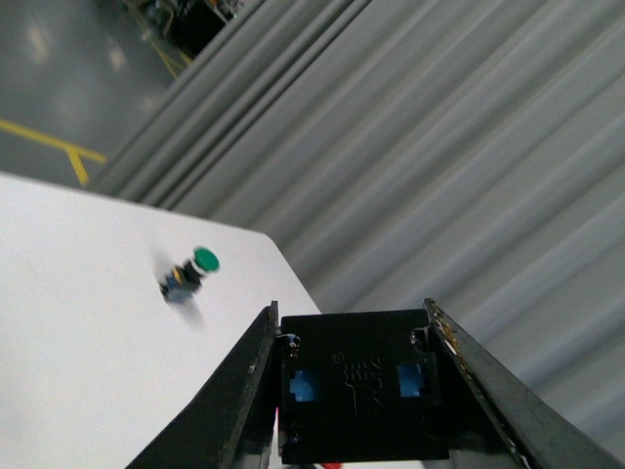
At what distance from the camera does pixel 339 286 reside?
3.315 feet

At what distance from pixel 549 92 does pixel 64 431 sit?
1.073 m

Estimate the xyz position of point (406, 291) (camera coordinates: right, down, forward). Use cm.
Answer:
(23.4, 12.7, 96.7)

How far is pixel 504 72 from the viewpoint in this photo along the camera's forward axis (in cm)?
93.4

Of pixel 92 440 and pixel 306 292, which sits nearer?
pixel 92 440

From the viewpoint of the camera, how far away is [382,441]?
0.077 meters

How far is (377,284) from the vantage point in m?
1.024

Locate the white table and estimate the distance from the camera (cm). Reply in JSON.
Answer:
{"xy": [79, 323], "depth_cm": 37.6}

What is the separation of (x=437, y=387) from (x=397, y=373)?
1.0 cm

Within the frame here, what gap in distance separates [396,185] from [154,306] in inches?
27.88

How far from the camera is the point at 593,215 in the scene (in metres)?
0.873

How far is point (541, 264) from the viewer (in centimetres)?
88.3

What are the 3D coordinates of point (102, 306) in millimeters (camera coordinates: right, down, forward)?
(-225, 71, 414)

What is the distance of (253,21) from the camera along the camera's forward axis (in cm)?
110.1

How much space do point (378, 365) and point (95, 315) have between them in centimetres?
39.9

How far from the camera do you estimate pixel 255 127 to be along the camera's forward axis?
1092 mm

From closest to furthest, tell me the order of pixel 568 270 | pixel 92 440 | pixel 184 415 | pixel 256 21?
pixel 184 415 < pixel 92 440 < pixel 568 270 < pixel 256 21

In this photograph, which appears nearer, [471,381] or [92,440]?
[471,381]
